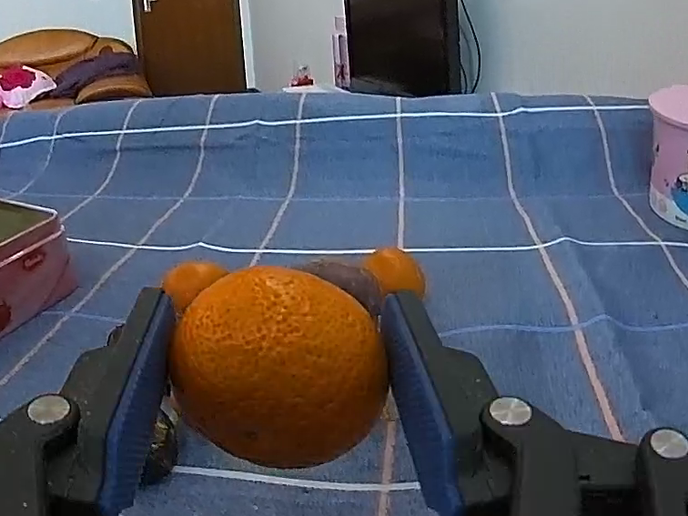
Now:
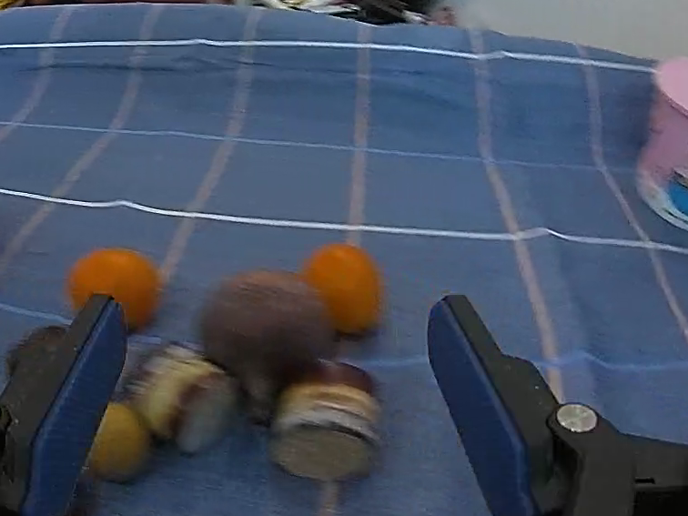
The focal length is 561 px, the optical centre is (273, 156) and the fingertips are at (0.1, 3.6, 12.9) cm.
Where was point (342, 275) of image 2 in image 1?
[392, 271]
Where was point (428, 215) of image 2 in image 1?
[462, 238]
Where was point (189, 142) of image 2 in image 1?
[254, 203]
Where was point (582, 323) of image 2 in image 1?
[602, 298]
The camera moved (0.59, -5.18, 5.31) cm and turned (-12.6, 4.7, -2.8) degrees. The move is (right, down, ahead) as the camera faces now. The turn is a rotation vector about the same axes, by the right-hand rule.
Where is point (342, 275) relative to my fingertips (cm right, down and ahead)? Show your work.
In image 1: (392, 271)
Lens distortion: small
Without the rotation = (392, 271) rotated by (12.6, -4.7, 2.8) degrees = (340, 150)
Parallax in y = 150 - 275 = -125 px
Pixels from centre = 150 - 156 = -6 px
Depth = (focal length × move down - pixels from centre × move ahead) / parallax = (561 × (-5.18) - (-6) × 5.31) / (-125) = (-2905.98 - (-31.86)) / (-125) = -2874.12 / (-125) = 23.0 cm
Right of the camera = (x - centre x) × depth / focal length = (342 - 273) × 23.0 / 561 = 2.8 cm
Down from the camera = (y - centre y) × depth / focal length = (275 - 156) × 23.0 / 561 = 4.9 cm
Offset = (right, down, depth) - fingertips = (2.8, 4.9, 23.0) - (0.1, 3.6, 12.9) = (2.7, 1.3, 10.1) cm
Between the fingers? no
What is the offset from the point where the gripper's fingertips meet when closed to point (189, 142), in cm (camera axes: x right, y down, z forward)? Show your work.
In image 1: (254, 203)
Lens distortion: small
Without the rotation = (254, 203) rotated by (12.6, -4.7, 2.8) degrees = (208, 77)
Parallax in y = 77 - 142 = -65 px
Pixels from centre = 77 - 156 = -79 px
Depth = (focal length × move down - pixels from centre × move ahead) / parallax = (561 × (-5.18) - (-79) × 5.31) / (-65) = (-2905.98 - (-419.49)) / (-65) = -2486.49 / (-65) = 38.3 cm
Right of the camera = (x - centre x) × depth / focal length = (189 - 273) × 38.3 / 561 = -5.7 cm
Down from the camera = (y - centre y) × depth / focal length = (142 - 156) × 38.3 / 561 = -1.0 cm
Offset = (right, down, depth) - fingertips = (-5.7, -1.0, 38.3) - (0.1, 3.6, 12.9) = (-5.8, -4.6, 25.4) cm
Between the fingers? no
